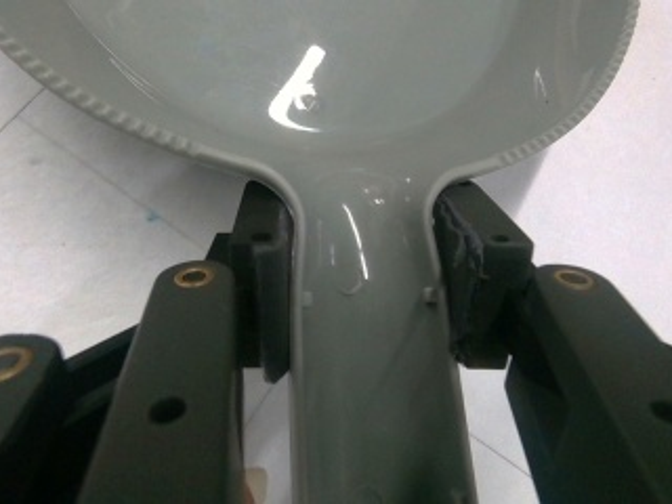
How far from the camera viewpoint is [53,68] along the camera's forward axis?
3.15 inches

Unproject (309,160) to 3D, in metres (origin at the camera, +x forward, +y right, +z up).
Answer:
(0.106, -0.006, 0.021)

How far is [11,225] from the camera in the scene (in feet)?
0.357

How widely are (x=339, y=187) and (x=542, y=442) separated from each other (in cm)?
6.0

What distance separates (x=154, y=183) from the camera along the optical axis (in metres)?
0.119

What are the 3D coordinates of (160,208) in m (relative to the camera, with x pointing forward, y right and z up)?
(0.118, -0.046, 0.011)

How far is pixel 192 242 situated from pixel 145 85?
0.039 m

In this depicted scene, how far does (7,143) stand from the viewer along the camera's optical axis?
4.41 inches

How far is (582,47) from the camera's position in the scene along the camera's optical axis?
0.115m

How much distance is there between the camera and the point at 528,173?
0.146 metres

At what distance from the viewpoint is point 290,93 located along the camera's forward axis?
0.377ft

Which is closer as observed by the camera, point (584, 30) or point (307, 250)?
point (307, 250)

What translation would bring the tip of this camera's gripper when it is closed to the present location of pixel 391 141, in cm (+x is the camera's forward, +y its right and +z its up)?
(0.9, 1.1, 2.3)

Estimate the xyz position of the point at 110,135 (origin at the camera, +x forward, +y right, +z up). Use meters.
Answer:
(0.119, -0.060, 0.031)

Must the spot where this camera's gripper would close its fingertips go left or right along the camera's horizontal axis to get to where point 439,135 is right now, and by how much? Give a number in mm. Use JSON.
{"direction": "right", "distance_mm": 23}

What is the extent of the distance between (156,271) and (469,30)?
11.0 cm

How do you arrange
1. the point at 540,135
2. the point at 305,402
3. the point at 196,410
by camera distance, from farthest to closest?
the point at 540,135, the point at 305,402, the point at 196,410

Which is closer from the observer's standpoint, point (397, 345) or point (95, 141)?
point (397, 345)

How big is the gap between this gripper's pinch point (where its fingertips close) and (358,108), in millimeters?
35

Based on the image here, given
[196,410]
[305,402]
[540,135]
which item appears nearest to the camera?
[196,410]

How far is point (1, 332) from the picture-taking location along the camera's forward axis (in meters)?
0.104

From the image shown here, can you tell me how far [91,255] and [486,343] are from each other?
0.308ft

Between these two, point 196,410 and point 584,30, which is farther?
point 584,30

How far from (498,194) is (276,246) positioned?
0.090 meters

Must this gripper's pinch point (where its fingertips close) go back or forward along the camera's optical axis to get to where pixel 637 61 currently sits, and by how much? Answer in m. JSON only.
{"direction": "forward", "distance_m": 0.059}

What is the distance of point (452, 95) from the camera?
0.125 metres
